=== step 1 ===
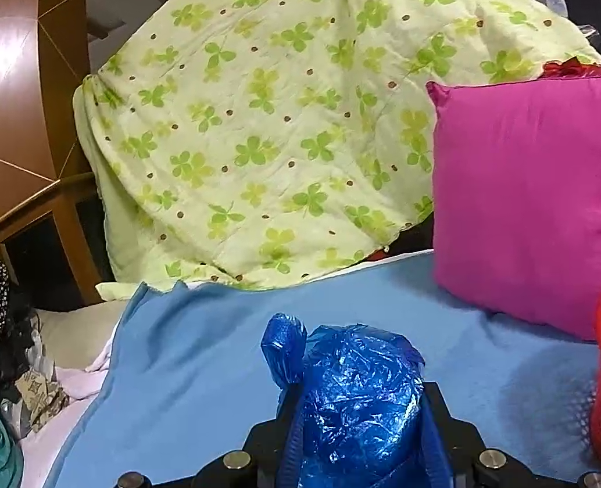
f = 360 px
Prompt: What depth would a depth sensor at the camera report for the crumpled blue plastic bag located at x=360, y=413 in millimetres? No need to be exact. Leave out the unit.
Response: 95

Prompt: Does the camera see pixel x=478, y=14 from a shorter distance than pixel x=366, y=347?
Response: No

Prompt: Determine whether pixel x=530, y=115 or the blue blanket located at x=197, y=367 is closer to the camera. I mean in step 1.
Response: pixel x=530, y=115

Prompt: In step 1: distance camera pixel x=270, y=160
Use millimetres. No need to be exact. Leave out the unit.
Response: 1050

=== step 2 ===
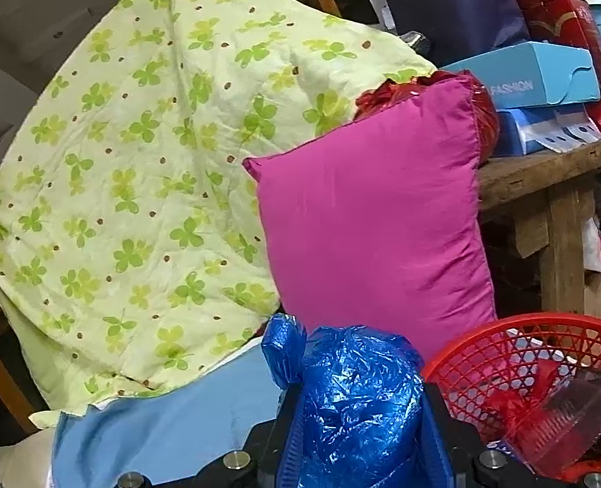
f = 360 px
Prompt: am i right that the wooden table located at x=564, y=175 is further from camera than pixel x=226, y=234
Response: No

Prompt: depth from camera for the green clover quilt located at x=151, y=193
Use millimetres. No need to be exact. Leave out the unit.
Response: 1029

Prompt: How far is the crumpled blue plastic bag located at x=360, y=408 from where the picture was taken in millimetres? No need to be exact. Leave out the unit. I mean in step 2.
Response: 97

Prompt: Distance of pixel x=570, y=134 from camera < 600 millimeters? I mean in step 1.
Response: Yes

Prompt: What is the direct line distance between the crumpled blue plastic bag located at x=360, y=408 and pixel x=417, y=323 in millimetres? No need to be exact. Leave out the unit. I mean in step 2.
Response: 298

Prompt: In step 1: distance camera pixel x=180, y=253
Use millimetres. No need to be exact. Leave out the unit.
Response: 1028

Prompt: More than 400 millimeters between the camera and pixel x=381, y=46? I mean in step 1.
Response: Yes

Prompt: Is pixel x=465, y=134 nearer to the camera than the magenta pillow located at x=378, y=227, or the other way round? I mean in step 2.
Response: pixel x=465, y=134

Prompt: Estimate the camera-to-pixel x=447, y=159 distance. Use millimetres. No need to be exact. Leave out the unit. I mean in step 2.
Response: 324

